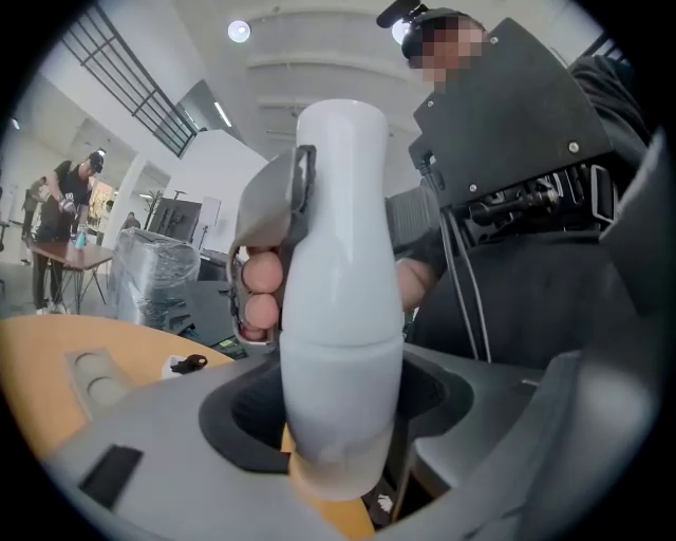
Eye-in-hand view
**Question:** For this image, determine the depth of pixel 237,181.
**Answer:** About 3.04 metres

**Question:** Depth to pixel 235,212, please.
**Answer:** About 2.98 metres

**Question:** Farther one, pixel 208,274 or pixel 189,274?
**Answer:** Pixel 208,274

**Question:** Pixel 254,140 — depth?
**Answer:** About 5.74 metres

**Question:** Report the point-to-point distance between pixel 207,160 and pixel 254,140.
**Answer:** About 4.08 metres

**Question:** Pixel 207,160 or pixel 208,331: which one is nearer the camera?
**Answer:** Pixel 208,331

